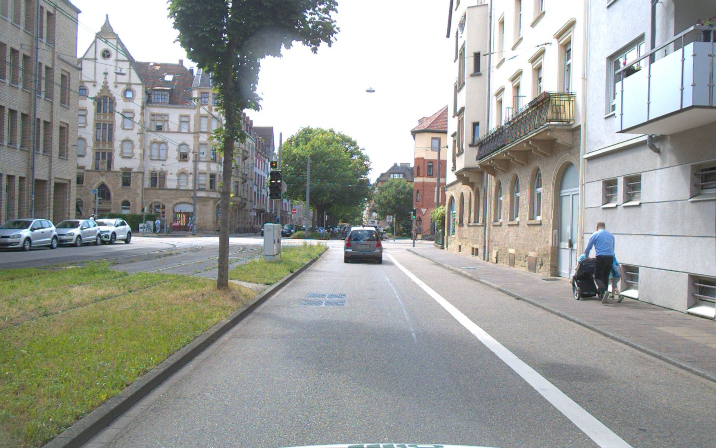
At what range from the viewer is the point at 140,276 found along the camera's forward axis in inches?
645

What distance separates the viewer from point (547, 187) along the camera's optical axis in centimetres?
2092

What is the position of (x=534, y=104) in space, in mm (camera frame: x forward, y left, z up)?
(19434, -5526, 3562)

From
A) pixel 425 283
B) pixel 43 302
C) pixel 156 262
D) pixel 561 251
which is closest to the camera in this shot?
pixel 43 302

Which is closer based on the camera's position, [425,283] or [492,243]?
[425,283]

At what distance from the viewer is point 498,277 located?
2020 cm

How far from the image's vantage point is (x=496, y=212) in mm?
29064

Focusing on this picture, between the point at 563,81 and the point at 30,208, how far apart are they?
31.0 m

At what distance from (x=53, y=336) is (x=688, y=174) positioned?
11.5 metres

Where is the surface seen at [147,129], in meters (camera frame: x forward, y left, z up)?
(77.96, 27.95, 11.21)

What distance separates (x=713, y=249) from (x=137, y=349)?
32.9 ft

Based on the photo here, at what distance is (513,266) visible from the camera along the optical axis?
25026 millimetres

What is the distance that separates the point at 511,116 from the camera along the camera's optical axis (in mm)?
25990

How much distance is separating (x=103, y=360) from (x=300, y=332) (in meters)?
3.22

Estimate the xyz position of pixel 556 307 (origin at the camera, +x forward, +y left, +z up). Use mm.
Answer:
(12437, -3975, -1721)

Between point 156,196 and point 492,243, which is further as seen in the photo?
point 156,196

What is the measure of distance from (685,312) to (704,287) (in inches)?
23.6

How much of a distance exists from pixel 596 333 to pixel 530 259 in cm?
1348

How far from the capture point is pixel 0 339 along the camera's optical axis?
24.7 feet

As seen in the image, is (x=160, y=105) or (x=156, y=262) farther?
(x=160, y=105)

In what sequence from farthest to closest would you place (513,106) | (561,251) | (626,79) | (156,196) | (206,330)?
1. (156,196)
2. (513,106)
3. (561,251)
4. (626,79)
5. (206,330)

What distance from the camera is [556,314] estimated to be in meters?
11.9

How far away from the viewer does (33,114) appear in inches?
1409
